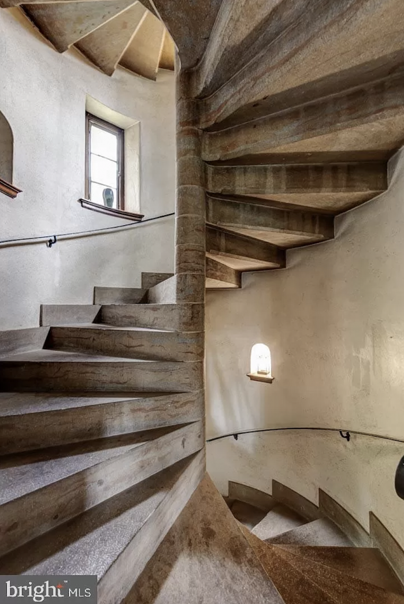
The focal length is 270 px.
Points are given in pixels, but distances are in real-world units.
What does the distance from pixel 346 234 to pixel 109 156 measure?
2.59 meters

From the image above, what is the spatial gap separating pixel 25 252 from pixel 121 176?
5.19 feet

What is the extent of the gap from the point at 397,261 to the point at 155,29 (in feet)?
10.3

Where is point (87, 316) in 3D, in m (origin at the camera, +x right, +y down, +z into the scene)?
(-0.95, 0.12, 2.21)

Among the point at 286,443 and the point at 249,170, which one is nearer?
the point at 249,170

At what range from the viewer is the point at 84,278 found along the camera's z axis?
250 centimetres

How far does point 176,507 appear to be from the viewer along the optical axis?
4.20ft

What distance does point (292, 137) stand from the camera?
1483mm

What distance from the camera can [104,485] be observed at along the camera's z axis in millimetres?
1063

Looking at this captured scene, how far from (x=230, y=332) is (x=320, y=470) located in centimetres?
158

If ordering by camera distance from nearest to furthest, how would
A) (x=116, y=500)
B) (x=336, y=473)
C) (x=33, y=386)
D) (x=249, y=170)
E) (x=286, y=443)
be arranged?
(x=116, y=500) → (x=33, y=386) → (x=249, y=170) → (x=336, y=473) → (x=286, y=443)

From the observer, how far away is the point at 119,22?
2429mm

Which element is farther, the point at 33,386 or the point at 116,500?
the point at 33,386

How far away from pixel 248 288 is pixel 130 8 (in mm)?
2777

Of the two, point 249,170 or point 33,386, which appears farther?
point 249,170

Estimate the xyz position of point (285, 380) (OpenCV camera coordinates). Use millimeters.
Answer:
(855, 803, 2733)

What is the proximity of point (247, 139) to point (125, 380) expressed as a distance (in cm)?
158

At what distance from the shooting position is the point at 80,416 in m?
1.20

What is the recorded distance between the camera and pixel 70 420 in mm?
1181

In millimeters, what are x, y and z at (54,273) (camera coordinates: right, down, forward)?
(-1252, -238, 2253)

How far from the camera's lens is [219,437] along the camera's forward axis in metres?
3.19

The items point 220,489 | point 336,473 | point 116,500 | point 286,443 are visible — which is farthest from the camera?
point 220,489

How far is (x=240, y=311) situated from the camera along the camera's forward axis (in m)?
3.10
